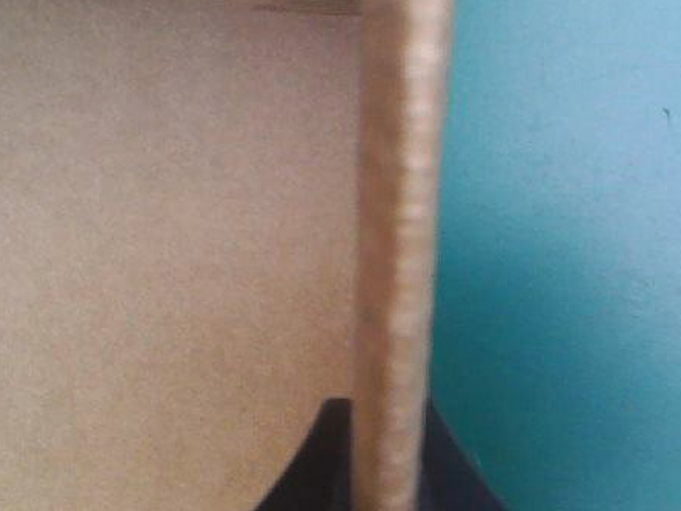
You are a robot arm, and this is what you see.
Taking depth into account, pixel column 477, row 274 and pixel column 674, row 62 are 115 millimetres apart.
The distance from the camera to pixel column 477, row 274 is 318 millimetres.
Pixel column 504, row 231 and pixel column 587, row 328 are 52 millimetres apart.
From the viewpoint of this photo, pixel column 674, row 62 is 298 millimetres away.
